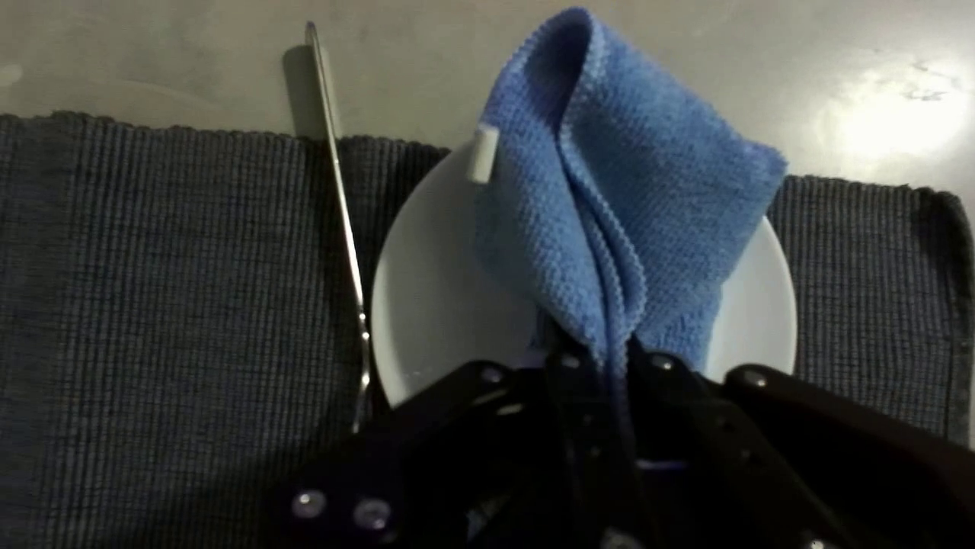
Grasp planning: width of the blue cloth located at (624, 199) (cm)? Roughly is fine. -> 8cm.
which is deeper the blue cloth located at (624, 199) or the ribbed dark-grey placemat located at (180, 363) -> The ribbed dark-grey placemat.
Please tell me the depth of the white plate located at (448, 319) as seen from the camera. Answer in cm. Roughly is fine. -> 19cm.
